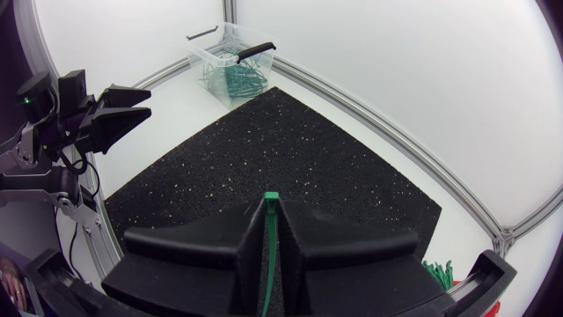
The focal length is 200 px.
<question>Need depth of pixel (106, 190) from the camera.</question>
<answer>37.1 cm or so.</answer>
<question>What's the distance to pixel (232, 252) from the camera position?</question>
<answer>Depth: 3.7 cm.</answer>
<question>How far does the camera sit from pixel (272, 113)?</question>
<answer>52.9 cm from the camera.</answer>
